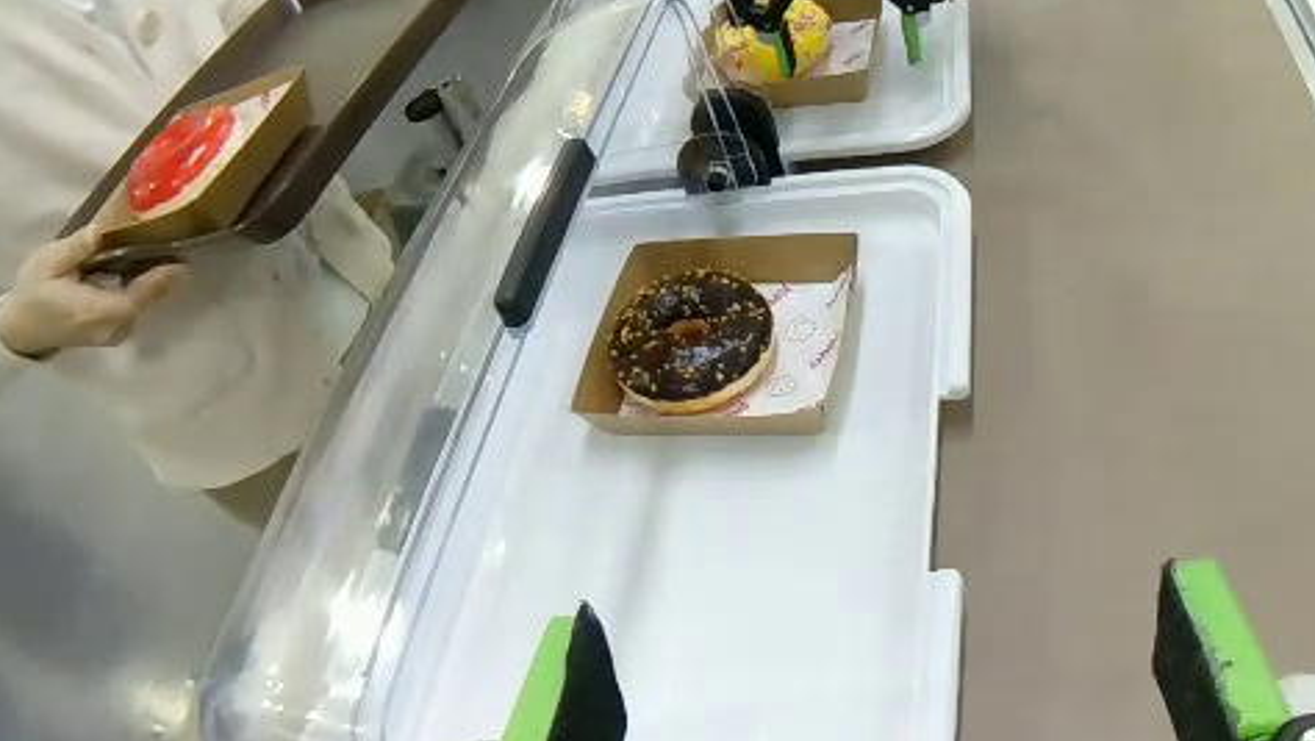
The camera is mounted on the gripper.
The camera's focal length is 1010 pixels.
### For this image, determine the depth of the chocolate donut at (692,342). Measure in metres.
About 0.545m.

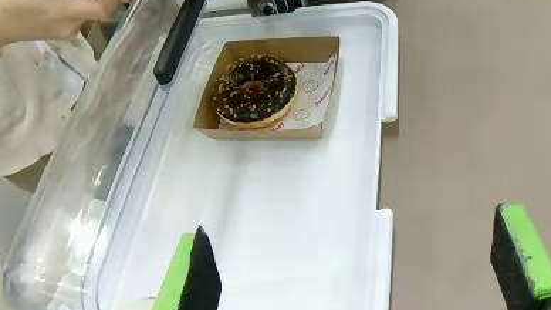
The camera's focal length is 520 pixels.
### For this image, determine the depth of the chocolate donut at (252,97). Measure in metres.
About 0.541m.

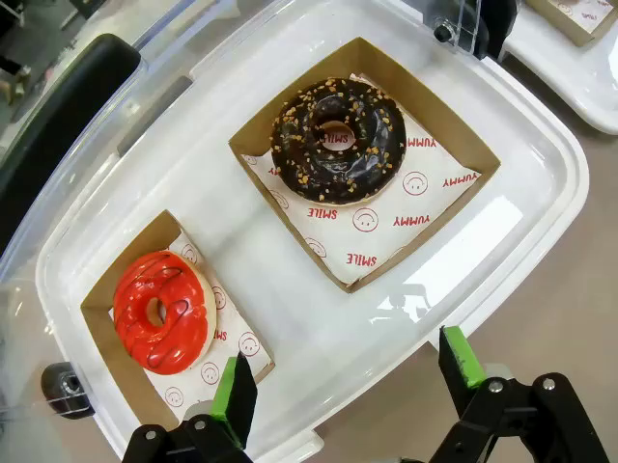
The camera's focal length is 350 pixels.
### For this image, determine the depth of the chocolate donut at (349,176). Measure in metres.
About 0.218m.

